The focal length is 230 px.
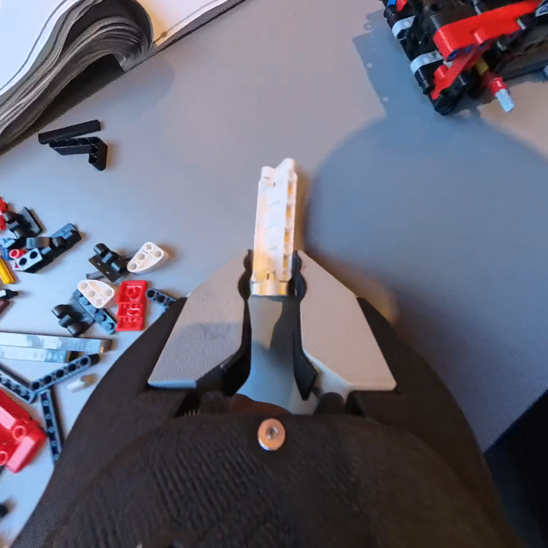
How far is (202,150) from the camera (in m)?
0.17

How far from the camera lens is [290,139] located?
170 millimetres

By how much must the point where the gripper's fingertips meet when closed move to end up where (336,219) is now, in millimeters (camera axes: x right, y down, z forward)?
(43, -22, 6)

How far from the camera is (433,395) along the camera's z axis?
6.1 cm

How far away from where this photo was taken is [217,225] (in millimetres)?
162

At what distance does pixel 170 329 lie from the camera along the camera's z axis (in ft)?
0.26

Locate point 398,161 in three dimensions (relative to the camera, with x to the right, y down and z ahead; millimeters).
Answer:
(88, -80, 162)

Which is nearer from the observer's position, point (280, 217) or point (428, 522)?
point (428, 522)

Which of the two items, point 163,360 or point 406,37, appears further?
point 406,37

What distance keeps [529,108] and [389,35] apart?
0.381 feet

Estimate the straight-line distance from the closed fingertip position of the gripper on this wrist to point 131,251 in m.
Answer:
0.10

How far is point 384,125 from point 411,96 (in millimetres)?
32

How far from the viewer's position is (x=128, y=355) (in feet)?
0.23

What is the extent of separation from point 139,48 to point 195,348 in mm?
245

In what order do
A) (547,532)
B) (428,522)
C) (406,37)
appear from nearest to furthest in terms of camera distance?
(428,522), (547,532), (406,37)

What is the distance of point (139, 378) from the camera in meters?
0.07

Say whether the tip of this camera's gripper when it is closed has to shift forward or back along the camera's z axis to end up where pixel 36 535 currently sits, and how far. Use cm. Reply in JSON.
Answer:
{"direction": "back", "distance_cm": 11.2}

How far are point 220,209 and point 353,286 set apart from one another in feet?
0.35

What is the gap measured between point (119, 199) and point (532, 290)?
0.928ft

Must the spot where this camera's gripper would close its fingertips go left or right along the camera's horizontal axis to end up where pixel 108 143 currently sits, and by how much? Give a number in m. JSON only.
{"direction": "left", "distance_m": 0.128}

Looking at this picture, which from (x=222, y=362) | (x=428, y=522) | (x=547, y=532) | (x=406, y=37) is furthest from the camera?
(x=406, y=37)

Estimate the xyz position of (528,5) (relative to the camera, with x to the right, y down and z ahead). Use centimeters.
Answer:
(13.3, -14.0, 12.0)

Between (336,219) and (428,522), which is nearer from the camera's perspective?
(428,522)

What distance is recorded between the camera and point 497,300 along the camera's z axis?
14.2 centimetres

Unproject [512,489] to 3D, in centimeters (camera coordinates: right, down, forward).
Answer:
(12.9, 11.7, 12.4)

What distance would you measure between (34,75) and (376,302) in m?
0.28

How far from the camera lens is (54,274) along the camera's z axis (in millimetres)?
162
